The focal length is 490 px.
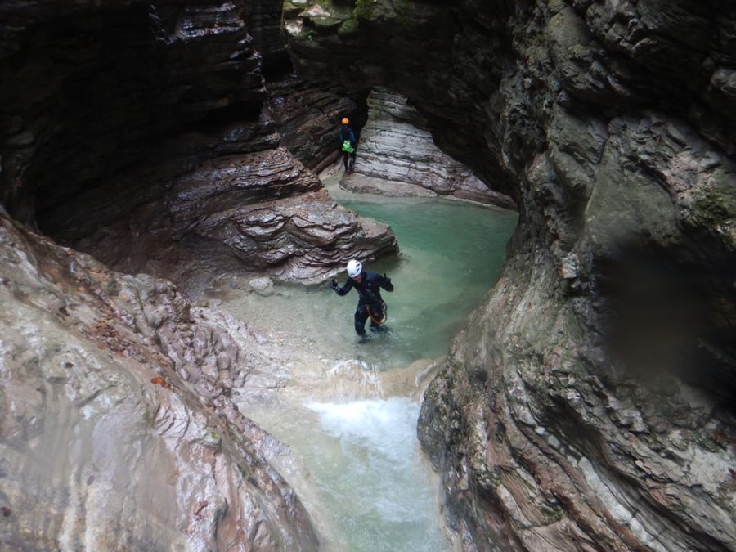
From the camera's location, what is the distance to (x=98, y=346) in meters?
4.33

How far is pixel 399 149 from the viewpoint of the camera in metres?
17.5

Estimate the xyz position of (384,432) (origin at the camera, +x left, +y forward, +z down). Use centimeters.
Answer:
(-23, 668, 212)

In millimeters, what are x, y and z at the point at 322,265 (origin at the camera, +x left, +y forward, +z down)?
(968, 10500, -227)

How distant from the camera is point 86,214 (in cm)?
924

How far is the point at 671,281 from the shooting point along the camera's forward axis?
340 cm

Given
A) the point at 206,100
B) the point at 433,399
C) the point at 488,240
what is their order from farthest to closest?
the point at 488,240 > the point at 206,100 > the point at 433,399

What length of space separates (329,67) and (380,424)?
232 inches

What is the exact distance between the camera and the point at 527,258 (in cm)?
594

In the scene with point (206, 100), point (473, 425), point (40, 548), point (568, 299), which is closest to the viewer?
point (40, 548)

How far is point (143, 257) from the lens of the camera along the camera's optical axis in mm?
9844

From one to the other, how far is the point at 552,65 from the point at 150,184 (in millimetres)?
8400

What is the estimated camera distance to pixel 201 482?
3818 millimetres

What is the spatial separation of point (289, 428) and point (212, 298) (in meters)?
4.11

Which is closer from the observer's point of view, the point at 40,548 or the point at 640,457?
the point at 40,548

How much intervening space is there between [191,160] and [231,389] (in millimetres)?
5925

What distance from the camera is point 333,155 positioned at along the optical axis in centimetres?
1923

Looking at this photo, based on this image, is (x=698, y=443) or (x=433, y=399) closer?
(x=698, y=443)

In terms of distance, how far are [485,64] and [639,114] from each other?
3.74 metres

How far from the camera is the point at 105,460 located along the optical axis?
3414mm

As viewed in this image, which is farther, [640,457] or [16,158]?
[16,158]

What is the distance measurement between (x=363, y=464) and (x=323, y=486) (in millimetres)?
597

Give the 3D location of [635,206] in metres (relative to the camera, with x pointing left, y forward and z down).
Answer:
(-1.89, 3.48, -0.49)
